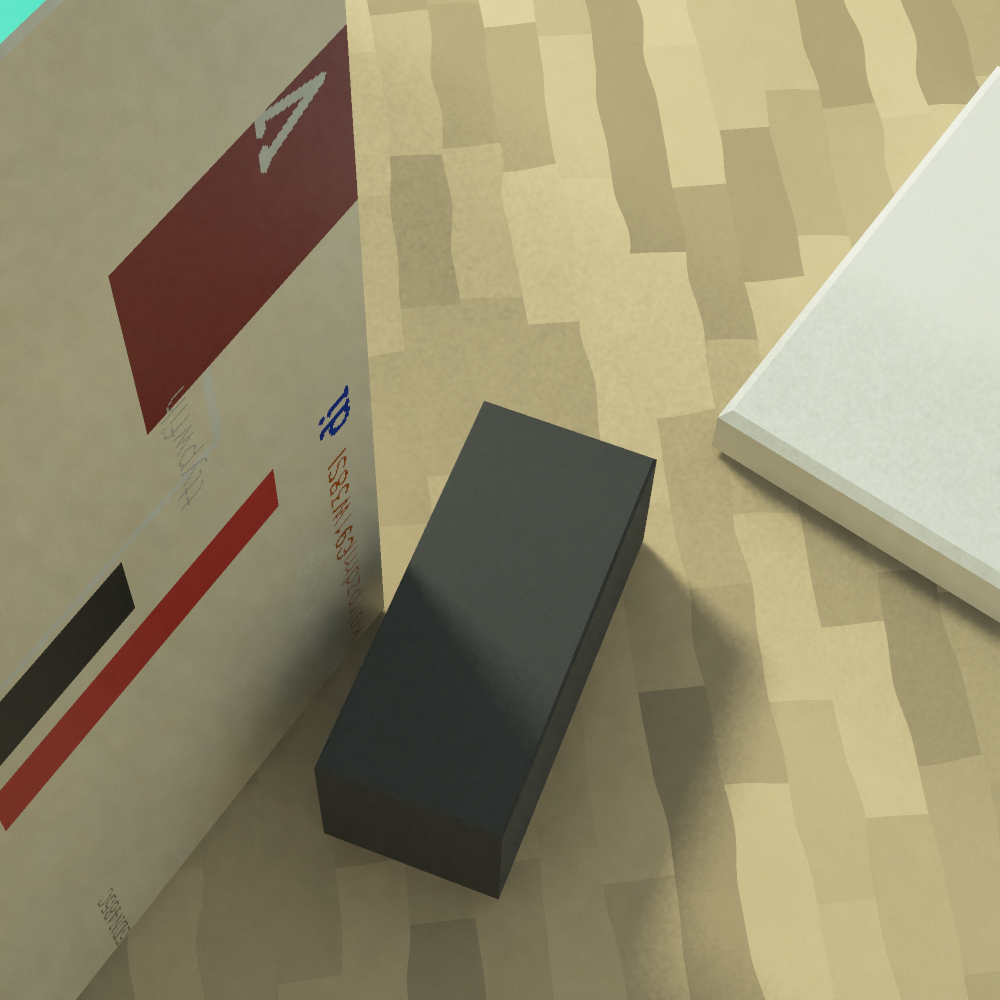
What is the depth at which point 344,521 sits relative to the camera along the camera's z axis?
0.359 metres

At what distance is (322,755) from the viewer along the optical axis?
0.356 m

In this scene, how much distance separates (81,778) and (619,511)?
0.374 ft

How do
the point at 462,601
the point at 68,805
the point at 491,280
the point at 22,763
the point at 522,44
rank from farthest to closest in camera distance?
the point at 522,44 → the point at 491,280 → the point at 462,601 → the point at 68,805 → the point at 22,763

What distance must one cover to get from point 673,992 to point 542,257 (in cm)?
16.0

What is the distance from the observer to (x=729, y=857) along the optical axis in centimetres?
38.3

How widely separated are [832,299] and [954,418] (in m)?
0.036

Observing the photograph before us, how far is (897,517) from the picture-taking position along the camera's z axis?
40.2 cm

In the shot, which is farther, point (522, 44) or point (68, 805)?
point (522, 44)

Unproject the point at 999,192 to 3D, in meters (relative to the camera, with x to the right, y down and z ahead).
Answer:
(0.105, -0.065, 0.440)

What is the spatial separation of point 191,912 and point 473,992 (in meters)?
0.053

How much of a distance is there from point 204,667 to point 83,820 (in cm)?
3.1

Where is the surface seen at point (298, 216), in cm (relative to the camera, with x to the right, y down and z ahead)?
(-2.7, -3.8, 27.9)

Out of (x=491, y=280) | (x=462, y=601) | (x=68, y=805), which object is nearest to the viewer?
(x=68, y=805)

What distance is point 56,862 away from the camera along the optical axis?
32.4 centimetres

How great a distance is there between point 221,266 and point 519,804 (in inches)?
5.06

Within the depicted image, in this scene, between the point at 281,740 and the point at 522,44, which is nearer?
the point at 281,740

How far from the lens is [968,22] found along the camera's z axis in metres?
0.482

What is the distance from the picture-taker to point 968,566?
1.305 feet

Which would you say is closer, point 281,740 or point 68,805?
point 68,805

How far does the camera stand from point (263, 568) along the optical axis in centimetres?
33.6

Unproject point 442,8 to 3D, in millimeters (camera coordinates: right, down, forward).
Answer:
(-13, -113, 481)

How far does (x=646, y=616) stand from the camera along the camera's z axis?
0.406 m
